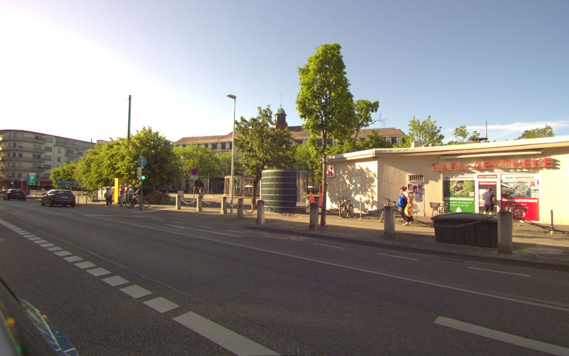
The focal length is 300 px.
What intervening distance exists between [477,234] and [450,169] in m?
10.0

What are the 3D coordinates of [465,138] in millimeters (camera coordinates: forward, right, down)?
(38491, 24118, -4881)

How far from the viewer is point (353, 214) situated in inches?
651

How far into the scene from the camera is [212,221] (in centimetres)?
1582

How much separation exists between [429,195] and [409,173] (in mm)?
1652

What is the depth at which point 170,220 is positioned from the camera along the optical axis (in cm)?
1668

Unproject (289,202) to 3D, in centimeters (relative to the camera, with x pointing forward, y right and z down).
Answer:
(1819, 58, 153)

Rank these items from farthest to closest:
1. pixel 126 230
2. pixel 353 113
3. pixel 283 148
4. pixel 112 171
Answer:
pixel 112 171
pixel 283 148
pixel 353 113
pixel 126 230

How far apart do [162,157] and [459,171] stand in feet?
82.4

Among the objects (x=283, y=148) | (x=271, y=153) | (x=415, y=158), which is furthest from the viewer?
(x=283, y=148)

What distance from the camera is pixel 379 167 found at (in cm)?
1862

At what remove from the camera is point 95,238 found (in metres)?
8.70

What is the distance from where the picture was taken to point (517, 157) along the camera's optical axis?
14982 mm

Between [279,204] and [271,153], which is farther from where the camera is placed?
[271,153]

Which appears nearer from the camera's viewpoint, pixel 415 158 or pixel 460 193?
pixel 460 193

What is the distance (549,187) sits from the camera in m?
14.1

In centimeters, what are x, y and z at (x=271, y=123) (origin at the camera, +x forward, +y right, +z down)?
(2313, -66, -409)

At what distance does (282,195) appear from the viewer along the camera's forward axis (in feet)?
60.1

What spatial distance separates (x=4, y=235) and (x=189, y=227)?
5980 mm

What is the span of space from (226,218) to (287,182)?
4293 mm

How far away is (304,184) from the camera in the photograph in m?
18.6

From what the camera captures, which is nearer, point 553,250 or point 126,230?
point 553,250

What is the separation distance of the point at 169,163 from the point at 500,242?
27.6 meters
